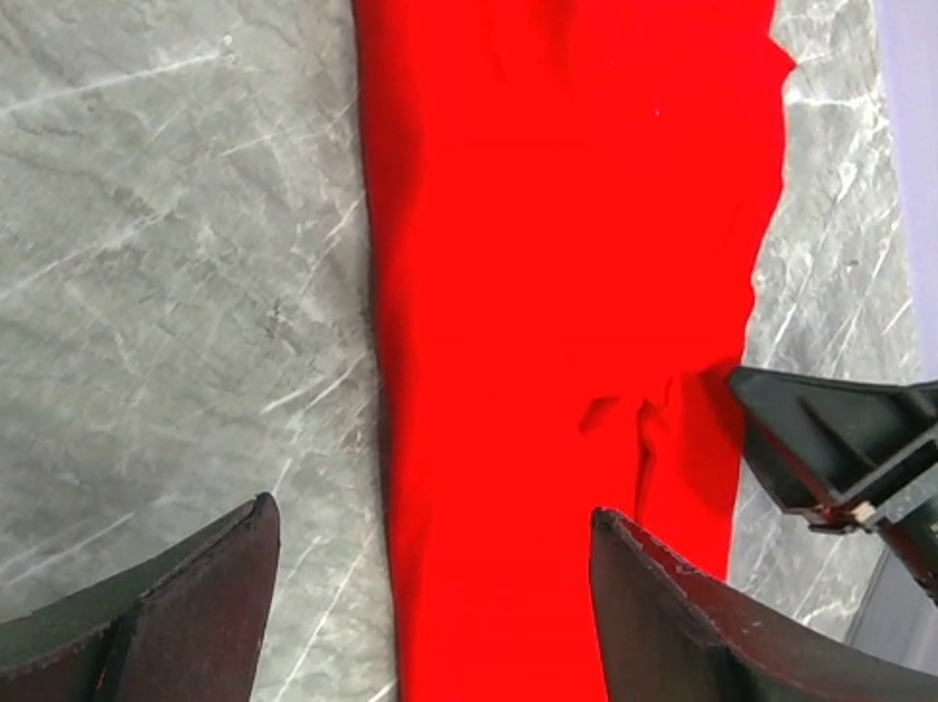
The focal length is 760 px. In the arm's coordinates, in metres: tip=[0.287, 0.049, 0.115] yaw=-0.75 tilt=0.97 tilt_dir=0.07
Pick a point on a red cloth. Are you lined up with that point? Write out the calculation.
Red cloth: pixel (574, 118)
Where the gripper would land if it went straight down: (194, 429)
Error right in the image ≈ 0.148 m
Error up in the image ≈ 0.101 m
Image right, in the arm's axes = (cos(yaw), sin(yaw)) = (cos(-0.75), sin(-0.75)) = (0.732, -0.682)
Image up, in the arm's axes = (-sin(yaw), cos(yaw)) = (0.682, 0.732)
Move = error right * image right + error up * image up = 0.148 * (0.732, -0.682) + 0.101 * (0.682, 0.732) = (0.177, -0.027) m
New position = tip + move = (0.287, 0.049) + (0.177, -0.027) = (0.464, 0.022) m
Distance to move = sqrt(0.177^2 + (-0.027)^2) = 0.179 m
Lined up (within 0.02 m)? 0.179 >= 0.02, so no
